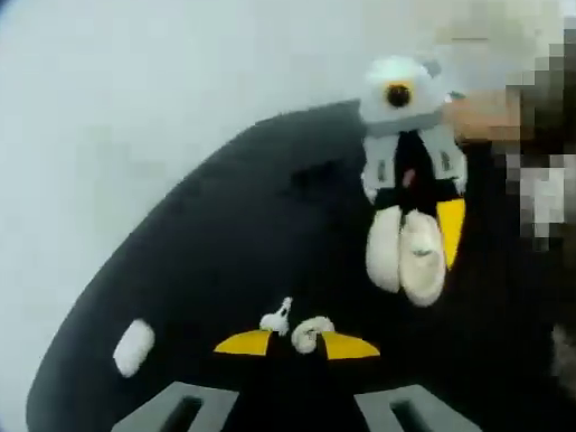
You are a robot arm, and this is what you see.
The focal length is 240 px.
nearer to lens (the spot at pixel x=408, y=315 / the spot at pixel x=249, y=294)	The spot at pixel x=408, y=315
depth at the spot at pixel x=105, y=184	433 millimetres
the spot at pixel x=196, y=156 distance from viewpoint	645 millimetres
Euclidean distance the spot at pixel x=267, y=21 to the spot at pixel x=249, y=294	738 millimetres
